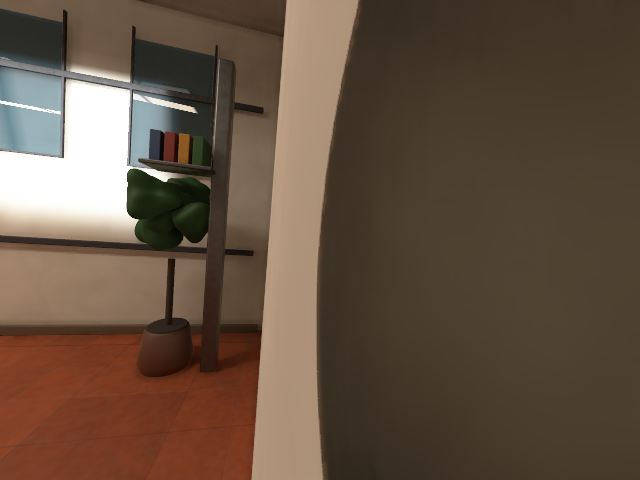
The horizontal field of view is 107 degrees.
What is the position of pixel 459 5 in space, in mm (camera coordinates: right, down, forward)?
(86, -144, 145)

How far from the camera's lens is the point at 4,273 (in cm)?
216.8

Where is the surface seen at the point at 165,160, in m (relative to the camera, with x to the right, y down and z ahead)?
(-1.059, -0.545, 1.622)

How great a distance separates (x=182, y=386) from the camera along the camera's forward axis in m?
1.705

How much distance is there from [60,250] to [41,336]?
2.634ft

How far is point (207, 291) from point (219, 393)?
0.721 metres

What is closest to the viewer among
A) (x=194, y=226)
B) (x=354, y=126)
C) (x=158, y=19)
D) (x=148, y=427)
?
(x=354, y=126)

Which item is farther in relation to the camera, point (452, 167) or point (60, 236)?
point (60, 236)

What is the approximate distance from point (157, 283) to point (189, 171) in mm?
1386

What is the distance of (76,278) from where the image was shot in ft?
7.503

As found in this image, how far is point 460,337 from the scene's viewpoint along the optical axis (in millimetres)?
127

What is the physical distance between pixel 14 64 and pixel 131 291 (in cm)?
217.7

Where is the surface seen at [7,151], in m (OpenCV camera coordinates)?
(-2.730, -0.773, 2.067)

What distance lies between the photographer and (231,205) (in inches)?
99.65

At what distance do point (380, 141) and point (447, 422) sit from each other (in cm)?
23.0

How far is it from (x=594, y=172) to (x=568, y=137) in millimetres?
17

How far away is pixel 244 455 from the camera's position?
48.98 inches

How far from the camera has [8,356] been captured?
1869 millimetres

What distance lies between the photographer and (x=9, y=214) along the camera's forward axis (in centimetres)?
214.4

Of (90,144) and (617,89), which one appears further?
(90,144)

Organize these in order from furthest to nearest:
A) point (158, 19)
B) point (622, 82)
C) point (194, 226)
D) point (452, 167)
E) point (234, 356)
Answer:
point (158, 19)
point (234, 356)
point (194, 226)
point (452, 167)
point (622, 82)

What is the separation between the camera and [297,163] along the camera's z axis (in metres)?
0.043

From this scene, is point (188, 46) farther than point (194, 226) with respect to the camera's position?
Yes
